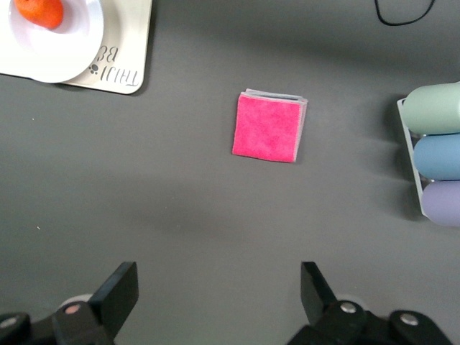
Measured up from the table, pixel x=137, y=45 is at 0 cm.
